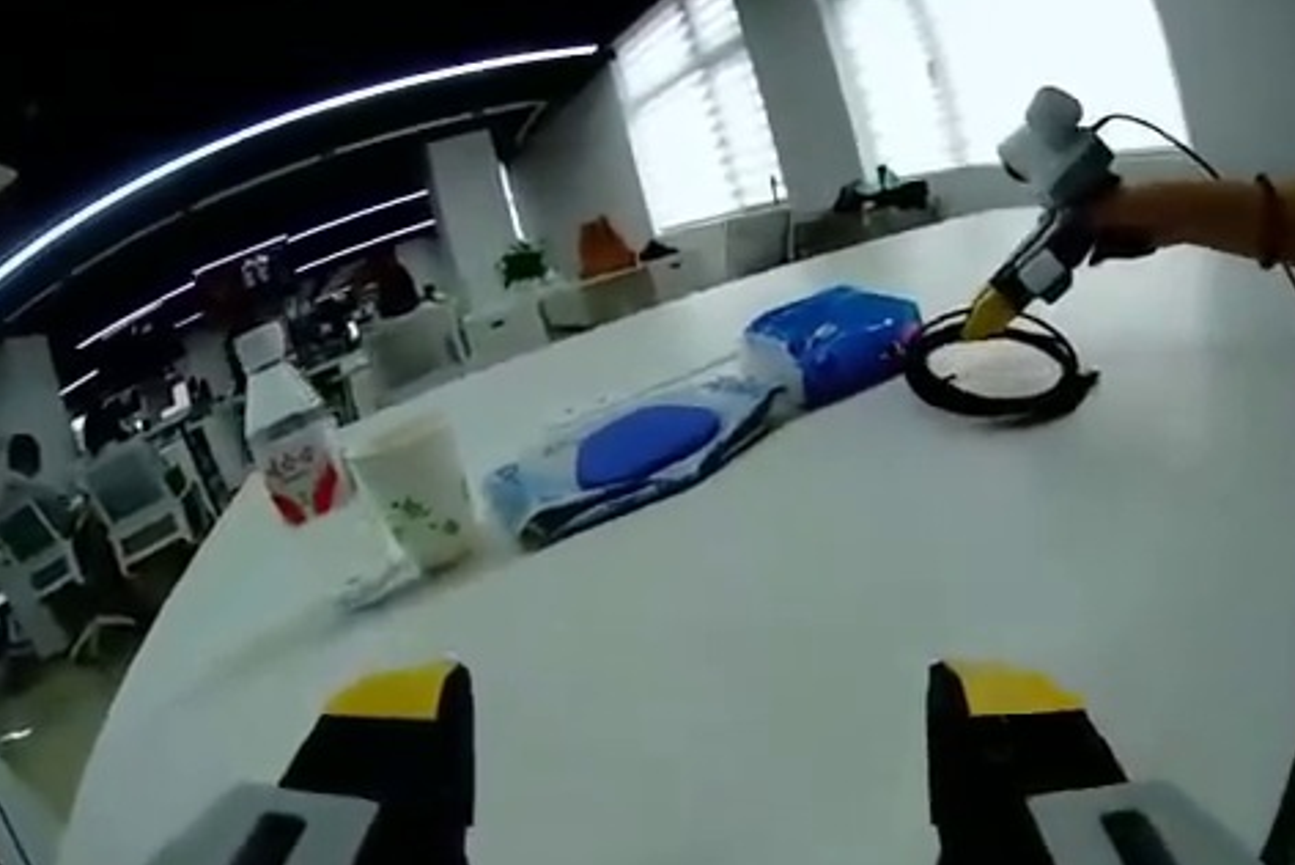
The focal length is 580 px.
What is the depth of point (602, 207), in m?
5.25
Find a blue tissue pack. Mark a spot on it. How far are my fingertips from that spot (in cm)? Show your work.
Where the fingertips would meet: at (703, 624), depth ≈ 12.4 cm
Blue tissue pack: at (824, 347), depth ≈ 45.0 cm
Forward = object depth - fingertip depth = 45.0 - 12.4 = 32.6 cm
Right of the fingertips ≈ 8.8 cm
Down from the fingertips ≈ -9.1 cm
Total distance = √(forward² + right² + down²) = √(32.6² + 8.8² + (-9.1)²) = 35.0 cm
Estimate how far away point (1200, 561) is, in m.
0.17
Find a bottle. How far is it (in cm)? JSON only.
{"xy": [289, 424], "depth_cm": 26.5}
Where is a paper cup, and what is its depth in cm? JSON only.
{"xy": [410, 465], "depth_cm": 31.0}
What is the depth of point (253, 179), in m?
3.45
